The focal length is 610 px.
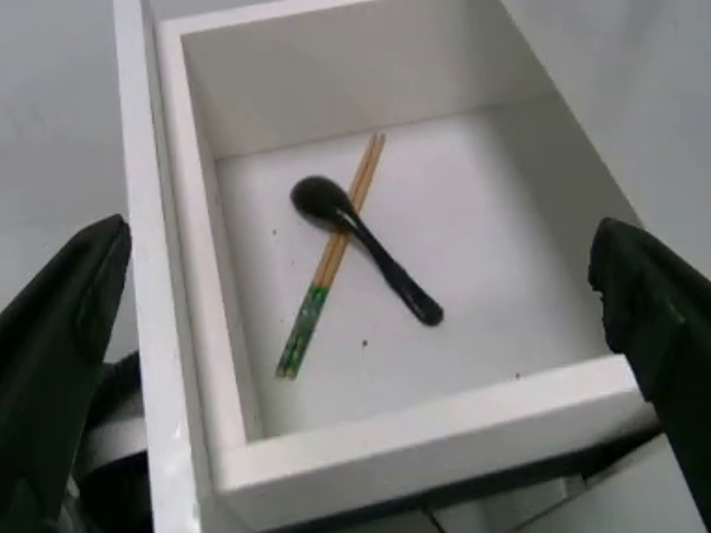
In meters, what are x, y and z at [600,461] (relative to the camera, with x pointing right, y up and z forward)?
(0.144, -0.116, 0.370)

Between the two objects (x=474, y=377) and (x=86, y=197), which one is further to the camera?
(x=86, y=197)

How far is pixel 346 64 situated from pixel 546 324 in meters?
0.243

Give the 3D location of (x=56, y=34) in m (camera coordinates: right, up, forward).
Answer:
(-0.537, 0.416, 1.041)

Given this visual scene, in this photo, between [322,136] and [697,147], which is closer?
[697,147]

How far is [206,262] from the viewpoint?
31.0 centimetres

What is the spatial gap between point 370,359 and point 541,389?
0.171 metres

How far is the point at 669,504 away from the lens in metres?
0.307

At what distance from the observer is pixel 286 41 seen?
440mm

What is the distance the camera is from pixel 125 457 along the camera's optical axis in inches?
19.20

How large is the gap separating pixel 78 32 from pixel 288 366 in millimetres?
902

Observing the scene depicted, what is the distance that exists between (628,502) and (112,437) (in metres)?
0.388

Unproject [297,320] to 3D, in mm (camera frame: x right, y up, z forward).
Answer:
(-42, -39, 433)

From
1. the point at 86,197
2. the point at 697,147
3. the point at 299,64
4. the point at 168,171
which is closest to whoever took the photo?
the point at 697,147

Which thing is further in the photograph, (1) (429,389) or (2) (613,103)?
(1) (429,389)

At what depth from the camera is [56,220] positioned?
0.842 m

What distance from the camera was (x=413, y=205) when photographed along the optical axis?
0.466 meters

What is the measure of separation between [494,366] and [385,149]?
0.195 meters

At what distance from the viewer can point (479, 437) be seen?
266 mm

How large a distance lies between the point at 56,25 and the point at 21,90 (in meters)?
0.158

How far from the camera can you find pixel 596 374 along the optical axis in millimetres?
261

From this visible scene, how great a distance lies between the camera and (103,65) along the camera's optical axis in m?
0.991

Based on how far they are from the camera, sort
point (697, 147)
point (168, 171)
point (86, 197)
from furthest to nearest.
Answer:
1. point (86, 197)
2. point (168, 171)
3. point (697, 147)
